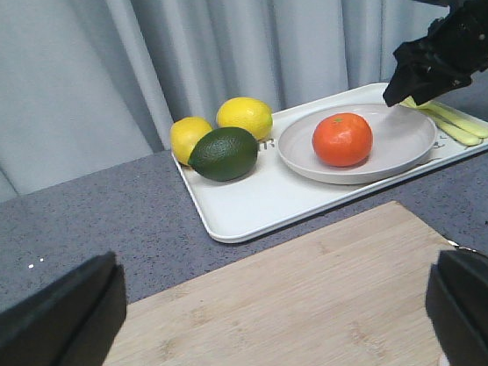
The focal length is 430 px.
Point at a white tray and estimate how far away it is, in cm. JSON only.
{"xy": [240, 210], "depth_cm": 48.5}
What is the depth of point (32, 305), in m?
0.071
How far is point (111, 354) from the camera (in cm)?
33.0
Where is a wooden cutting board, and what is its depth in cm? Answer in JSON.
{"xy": [313, 322], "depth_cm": 32.9}
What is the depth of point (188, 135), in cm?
55.6
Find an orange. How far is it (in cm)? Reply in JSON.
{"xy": [342, 137], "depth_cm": 49.1}
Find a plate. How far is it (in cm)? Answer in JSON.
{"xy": [405, 133], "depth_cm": 57.5}
